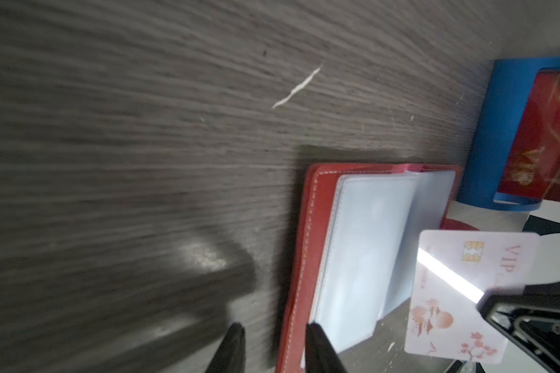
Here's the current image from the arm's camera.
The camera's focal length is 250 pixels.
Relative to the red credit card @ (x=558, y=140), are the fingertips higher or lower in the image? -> The fingertips are lower in the image.
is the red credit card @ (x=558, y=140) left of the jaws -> no
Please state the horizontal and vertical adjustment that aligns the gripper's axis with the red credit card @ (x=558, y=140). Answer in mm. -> Move the gripper 210 mm right and 44 mm up.
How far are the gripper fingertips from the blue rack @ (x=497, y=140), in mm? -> About 218 mm.
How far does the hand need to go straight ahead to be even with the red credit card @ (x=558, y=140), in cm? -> 11.3 cm or so.
